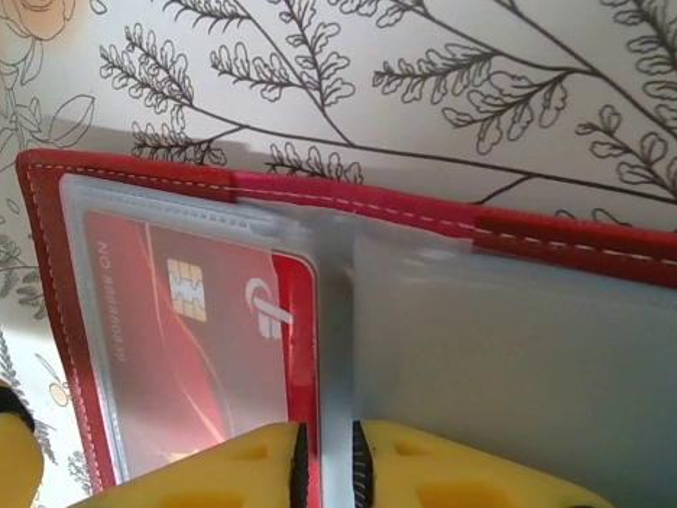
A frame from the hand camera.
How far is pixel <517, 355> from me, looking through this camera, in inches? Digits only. 2.9
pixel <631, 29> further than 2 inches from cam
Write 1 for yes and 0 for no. 1
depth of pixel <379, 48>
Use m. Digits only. 0.079
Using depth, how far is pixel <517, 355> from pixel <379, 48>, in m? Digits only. 0.046
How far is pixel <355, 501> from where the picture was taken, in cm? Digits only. 9.9
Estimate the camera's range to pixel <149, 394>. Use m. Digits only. 0.118
